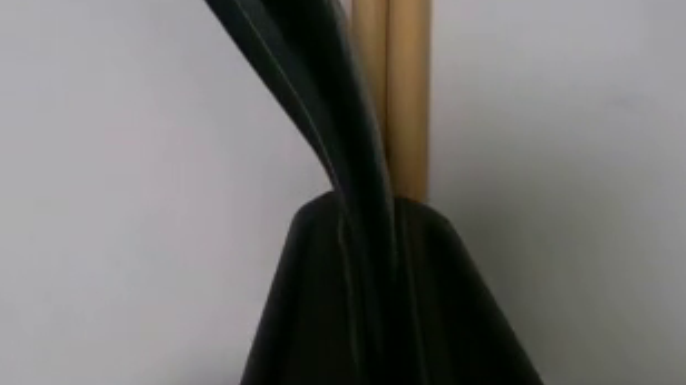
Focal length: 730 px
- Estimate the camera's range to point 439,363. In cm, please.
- 8.6 centimetres
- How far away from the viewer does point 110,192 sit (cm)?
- 14.6 centimetres
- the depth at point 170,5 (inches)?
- 6.0 inches
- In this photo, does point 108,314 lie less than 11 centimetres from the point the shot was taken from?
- no
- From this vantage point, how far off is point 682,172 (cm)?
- 15.2 centimetres
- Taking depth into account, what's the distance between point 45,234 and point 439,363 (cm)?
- 9.3 centimetres
